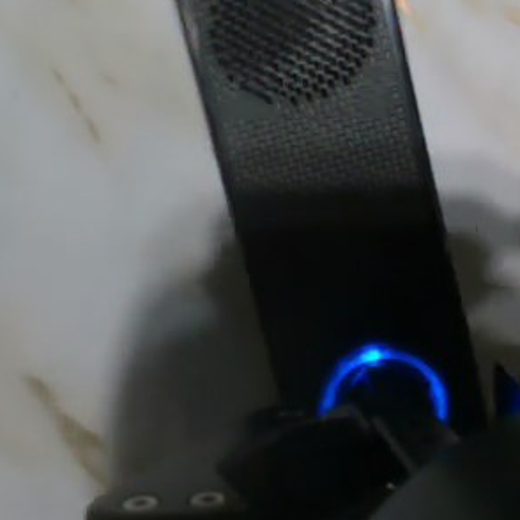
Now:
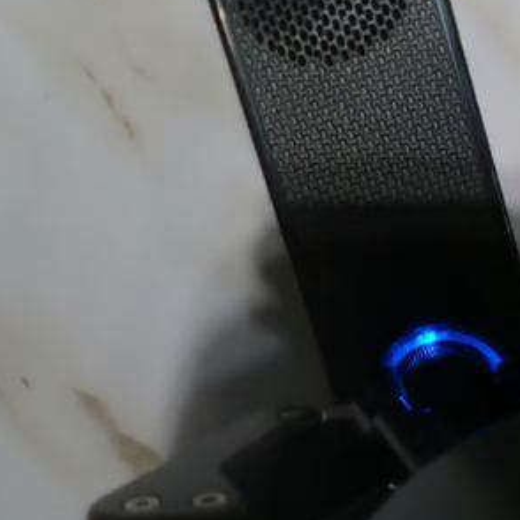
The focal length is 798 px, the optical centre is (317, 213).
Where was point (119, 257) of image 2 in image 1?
[77, 252]
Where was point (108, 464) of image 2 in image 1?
[54, 447]
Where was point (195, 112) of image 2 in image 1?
[159, 119]
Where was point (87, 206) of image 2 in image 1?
[49, 201]
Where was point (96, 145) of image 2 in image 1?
[61, 144]
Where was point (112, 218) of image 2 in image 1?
[72, 215]
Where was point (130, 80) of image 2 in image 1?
[97, 84]
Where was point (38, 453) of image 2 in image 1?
out of view
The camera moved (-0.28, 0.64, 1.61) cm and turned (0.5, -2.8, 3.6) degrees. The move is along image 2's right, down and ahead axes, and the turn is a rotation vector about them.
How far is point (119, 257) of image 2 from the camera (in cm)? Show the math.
Match in image 1: (77, 252)
Lens distortion: small
With the camera's turn undone = (77, 252) rotated by (-0.5, 2.8, -3.6) degrees = (122, 272)
Shift in y = 272 - 257 = 15 px
Pixels from centre = 272 - 213 = 59 px
Depth = (focal length · move down - pixels from centre · move ahead) / shift = (798 · 0.64 - 59 · 1.61) / 15 = (510.72 - 94.99) / 15 = 415.73 / 15 = 27.7 cm
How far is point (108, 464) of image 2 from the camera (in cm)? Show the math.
Match in image 1: (54, 447)
Lens distortion: small
With the camera's turn undone = (54, 447) rotated by (-0.5, 2.8, -3.6) degrees = (111, 466)
Shift in x = 111 - 108 = 3 px, too small to triangulate
Depth ≈ 28.4 cm
